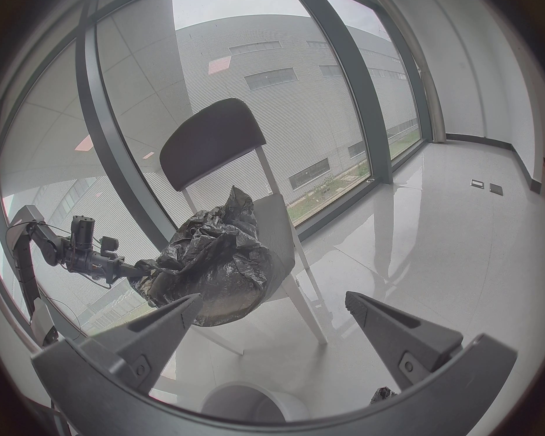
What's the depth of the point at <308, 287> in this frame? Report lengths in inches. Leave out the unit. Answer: 25.1
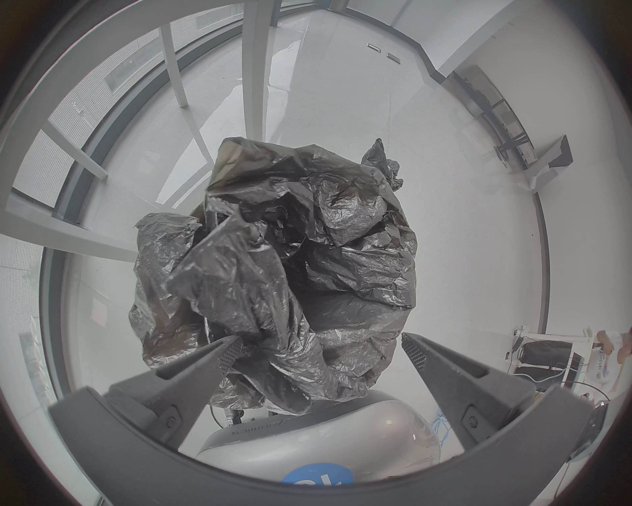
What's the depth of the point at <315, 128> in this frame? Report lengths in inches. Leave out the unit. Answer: 18.0
